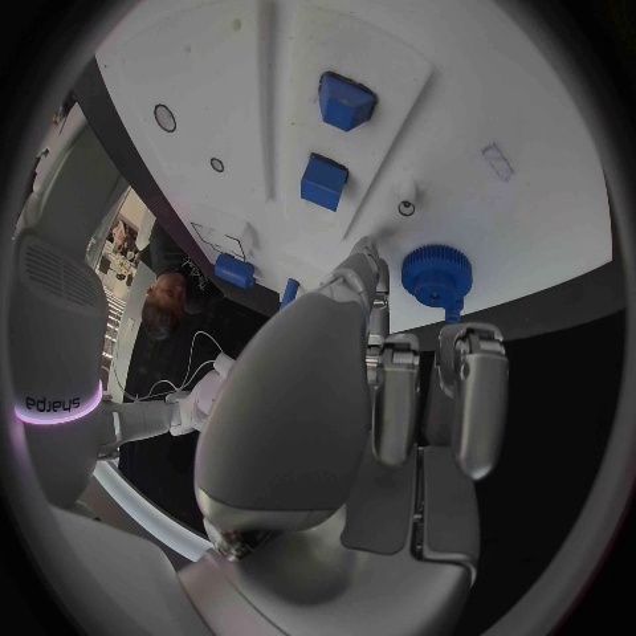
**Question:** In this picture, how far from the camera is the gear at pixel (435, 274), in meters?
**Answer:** Approx. 0.114m

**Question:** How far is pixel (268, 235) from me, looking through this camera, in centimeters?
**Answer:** Approx. 17.9cm

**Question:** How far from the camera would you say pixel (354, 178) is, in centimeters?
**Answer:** Approx. 8.5cm

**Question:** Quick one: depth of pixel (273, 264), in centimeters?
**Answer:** Approx. 23.7cm

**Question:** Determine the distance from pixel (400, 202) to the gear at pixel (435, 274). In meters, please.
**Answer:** Approx. 0.060m

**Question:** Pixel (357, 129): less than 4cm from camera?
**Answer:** No

